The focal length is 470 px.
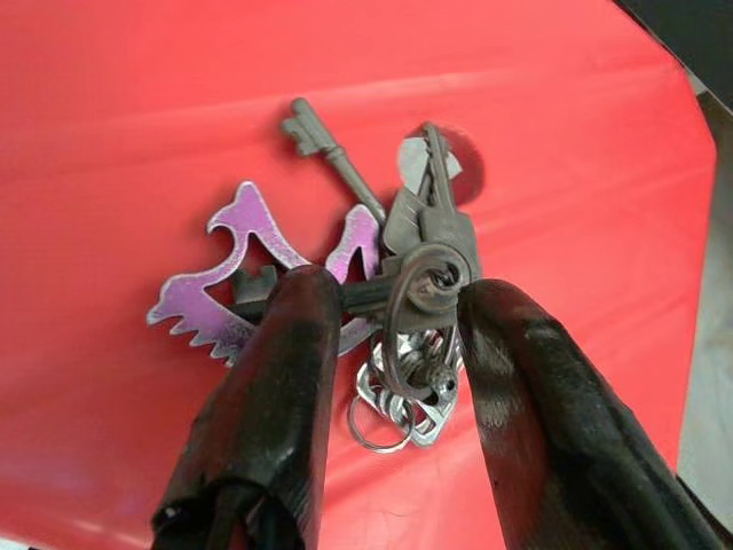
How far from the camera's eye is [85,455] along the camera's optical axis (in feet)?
0.320

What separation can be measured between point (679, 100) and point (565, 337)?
0.644 ft

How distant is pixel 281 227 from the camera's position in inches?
4.75

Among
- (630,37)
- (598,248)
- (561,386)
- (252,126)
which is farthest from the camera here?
(630,37)

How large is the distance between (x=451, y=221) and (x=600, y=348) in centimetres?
8.3

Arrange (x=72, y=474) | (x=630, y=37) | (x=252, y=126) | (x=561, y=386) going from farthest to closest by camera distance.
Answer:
(x=630, y=37), (x=252, y=126), (x=72, y=474), (x=561, y=386)

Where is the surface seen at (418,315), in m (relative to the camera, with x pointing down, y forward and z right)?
(0.011, 0.116, 0.014)

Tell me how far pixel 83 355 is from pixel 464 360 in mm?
82

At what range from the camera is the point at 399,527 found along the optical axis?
0.124 m

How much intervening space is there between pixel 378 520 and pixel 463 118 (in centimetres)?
12.5

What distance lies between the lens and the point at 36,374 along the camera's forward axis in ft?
0.314

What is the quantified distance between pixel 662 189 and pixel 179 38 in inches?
7.52

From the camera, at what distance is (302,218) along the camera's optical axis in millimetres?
123

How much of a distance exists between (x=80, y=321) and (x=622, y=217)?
18.5 cm

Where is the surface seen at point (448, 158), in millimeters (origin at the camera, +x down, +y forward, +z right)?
(-36, 147, 28)

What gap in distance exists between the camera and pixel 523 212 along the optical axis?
0.160 meters

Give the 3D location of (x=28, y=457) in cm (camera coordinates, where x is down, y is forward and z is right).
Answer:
(3.8, 9.4, -6.7)

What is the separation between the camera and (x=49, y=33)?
0.347 feet

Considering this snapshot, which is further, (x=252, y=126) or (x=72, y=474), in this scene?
(x=252, y=126)

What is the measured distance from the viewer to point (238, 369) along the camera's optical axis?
65mm

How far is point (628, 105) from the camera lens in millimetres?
193

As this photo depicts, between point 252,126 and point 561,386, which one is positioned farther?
point 252,126
